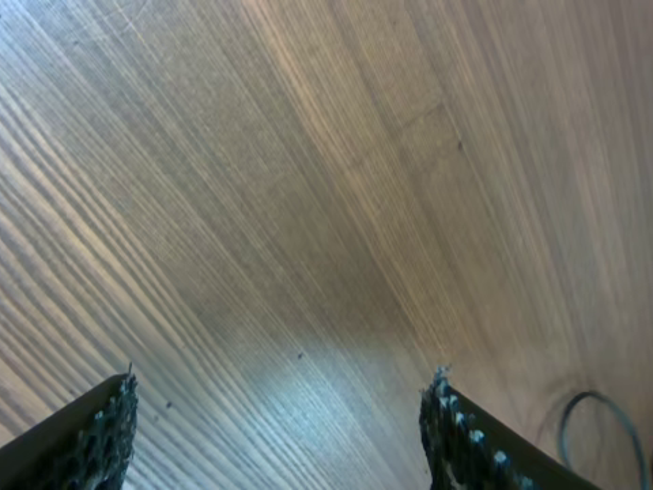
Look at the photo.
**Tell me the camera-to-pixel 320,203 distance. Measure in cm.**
Roughly 28.8 cm.

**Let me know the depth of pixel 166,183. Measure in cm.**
Roughly 23.6 cm.

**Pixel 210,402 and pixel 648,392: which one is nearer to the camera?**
Pixel 210,402.

